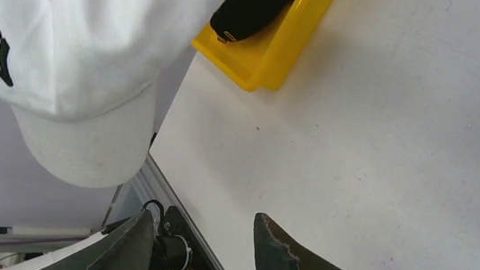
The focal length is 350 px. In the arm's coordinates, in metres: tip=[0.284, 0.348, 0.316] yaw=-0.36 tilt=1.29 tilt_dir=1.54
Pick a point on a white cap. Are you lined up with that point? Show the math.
White cap: pixel (69, 40)
Going straight down, the gripper lands at: (436, 248)
Error right in the image ≈ -0.053 m
Error up in the image ≈ 0.092 m
Image right, in the arm's axes = (cos(yaw), sin(yaw)) = (cos(-0.36), sin(-0.36)) = (0.936, -0.352)
Image up, in the arm's axes = (-sin(yaw), cos(yaw)) = (0.352, 0.936)
Move = error right × image right + error up × image up = -0.053 × (0.936, -0.352) + 0.092 × (0.352, 0.936) = (-0.017, 0.105) m
New position = tip + move = (0.284, 0.348) + (-0.017, 0.105) = (0.267, 0.453) m
Length of the move = √((-0.017)² + 0.105²) = 0.106 m
Lined up (within 0.02 m)? 0.106 ≥ 0.02, so no
